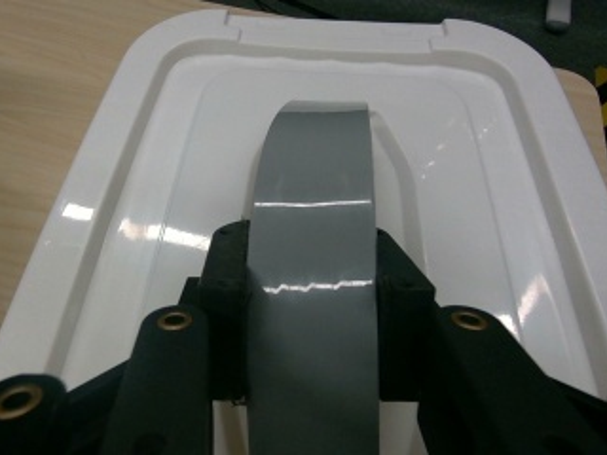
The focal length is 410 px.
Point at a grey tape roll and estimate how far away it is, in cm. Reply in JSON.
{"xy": [313, 372], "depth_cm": 7.6}
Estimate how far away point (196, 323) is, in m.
0.070
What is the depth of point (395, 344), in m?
0.077
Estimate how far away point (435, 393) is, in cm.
6.9
